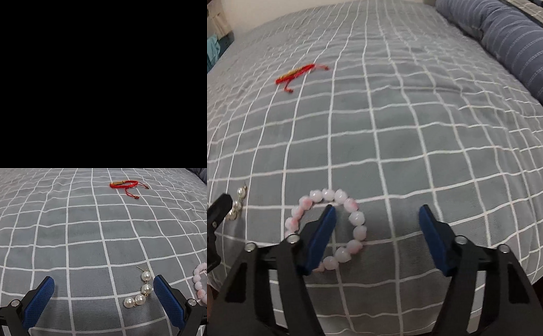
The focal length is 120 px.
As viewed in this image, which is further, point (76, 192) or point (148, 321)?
point (76, 192)

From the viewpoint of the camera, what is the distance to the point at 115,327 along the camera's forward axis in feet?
0.34

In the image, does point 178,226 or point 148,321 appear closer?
point 148,321

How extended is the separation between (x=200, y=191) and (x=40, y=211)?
520 mm

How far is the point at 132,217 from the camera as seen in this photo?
7.40 inches

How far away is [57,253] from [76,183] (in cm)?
18.8

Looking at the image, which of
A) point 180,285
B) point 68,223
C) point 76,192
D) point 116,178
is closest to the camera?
point 180,285

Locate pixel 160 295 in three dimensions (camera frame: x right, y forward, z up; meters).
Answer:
(0.051, 0.096, -0.040)

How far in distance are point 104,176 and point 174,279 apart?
29.7cm

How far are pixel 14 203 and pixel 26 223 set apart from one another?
0.304ft

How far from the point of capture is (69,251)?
0.15 meters

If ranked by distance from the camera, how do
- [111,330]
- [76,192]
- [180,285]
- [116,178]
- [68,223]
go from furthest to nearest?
[116,178] > [76,192] > [68,223] > [180,285] > [111,330]

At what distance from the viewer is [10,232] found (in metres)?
0.16

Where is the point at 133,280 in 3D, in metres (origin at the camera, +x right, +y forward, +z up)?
(0.033, 0.133, -0.032)

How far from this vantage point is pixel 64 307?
0.11 meters

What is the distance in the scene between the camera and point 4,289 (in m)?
0.11

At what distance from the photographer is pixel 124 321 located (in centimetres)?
10.8

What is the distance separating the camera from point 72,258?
14.7cm

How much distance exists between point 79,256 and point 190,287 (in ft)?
0.49

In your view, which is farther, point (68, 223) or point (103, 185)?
point (103, 185)

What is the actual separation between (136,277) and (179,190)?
317 mm

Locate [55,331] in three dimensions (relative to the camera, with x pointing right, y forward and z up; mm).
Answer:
(-48, 97, -80)

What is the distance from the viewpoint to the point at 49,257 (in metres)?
0.14
